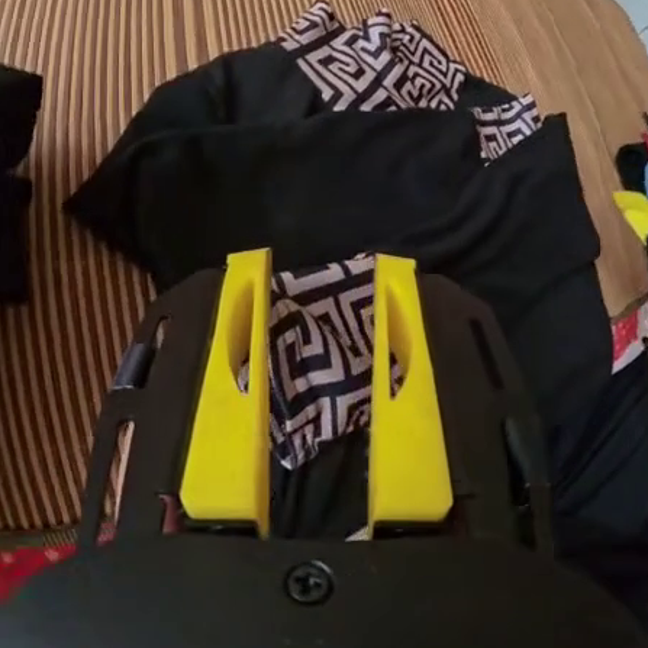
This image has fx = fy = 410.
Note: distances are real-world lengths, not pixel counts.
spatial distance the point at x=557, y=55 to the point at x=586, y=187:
28.1 centimetres.
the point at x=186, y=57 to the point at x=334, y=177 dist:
15.3 centimetres.
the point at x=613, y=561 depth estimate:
44.8 centimetres.
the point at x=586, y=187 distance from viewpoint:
52.7 centimetres.
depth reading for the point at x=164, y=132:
22.5 centimetres.
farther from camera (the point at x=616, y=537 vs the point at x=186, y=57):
The point at x=616, y=537.
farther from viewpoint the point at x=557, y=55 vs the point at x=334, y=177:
The point at x=557, y=55.
